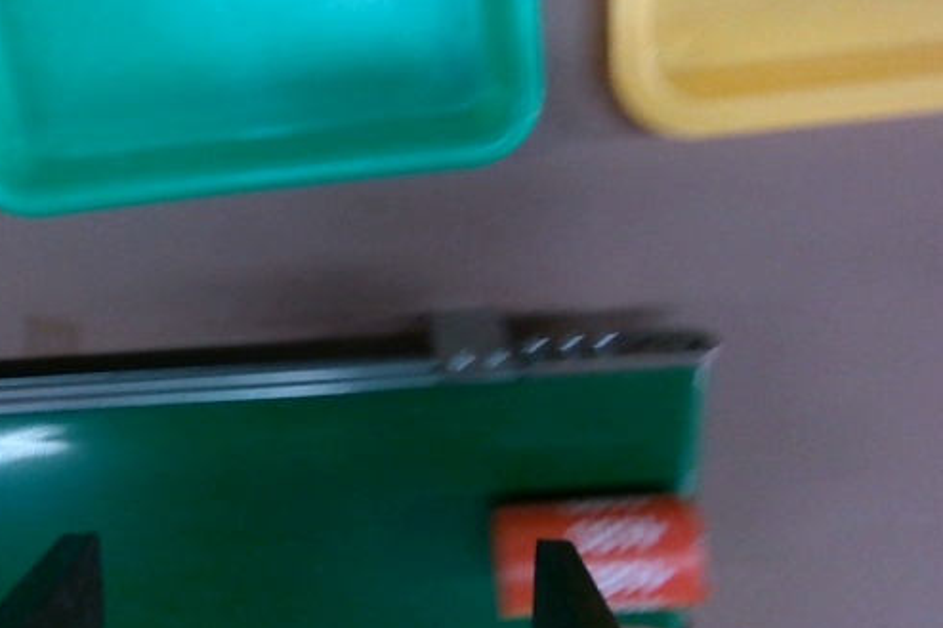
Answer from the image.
Is a small rightward camera yaw a good way to centre the yellow tray at (770, 8)?
A) yes
B) no
A
Turning the image 90 degrees clockwise, in which half would the yellow tray at (770, 8) land, top or bottom?
A) bottom
B) top
A
